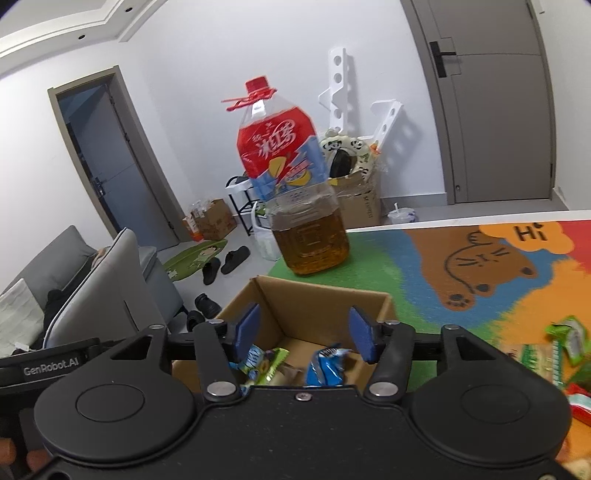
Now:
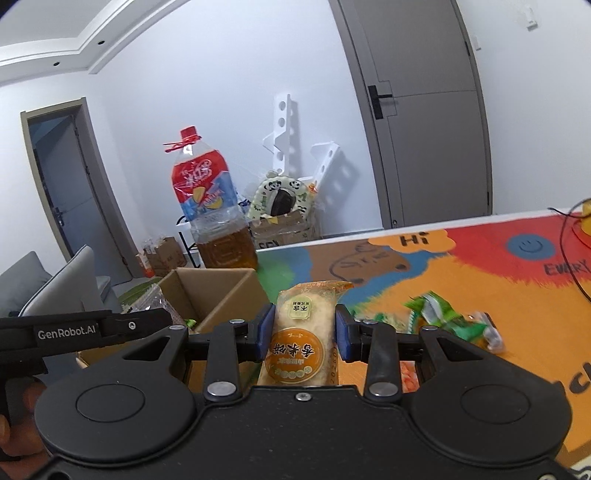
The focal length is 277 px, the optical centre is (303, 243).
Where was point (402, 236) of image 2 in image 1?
[515, 227]
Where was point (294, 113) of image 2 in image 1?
[350, 68]
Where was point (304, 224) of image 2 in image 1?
[365, 186]
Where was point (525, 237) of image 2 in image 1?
out of view
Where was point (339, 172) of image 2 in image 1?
[400, 132]
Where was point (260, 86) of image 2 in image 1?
[311, 40]
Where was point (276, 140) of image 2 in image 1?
[333, 97]
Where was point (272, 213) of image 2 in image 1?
[331, 174]
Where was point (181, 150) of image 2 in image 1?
[248, 108]
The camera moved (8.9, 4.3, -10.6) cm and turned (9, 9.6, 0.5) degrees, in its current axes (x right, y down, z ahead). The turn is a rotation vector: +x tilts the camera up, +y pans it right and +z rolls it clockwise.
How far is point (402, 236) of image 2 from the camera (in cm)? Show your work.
Same point in image 1: (515, 227)
Lens distortion: too large to triangulate
Depth: about 50.2 cm
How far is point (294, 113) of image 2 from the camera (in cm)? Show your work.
Same point in image 1: (350, 68)
Lens distortion: too large to triangulate
Depth: about 175.0 cm
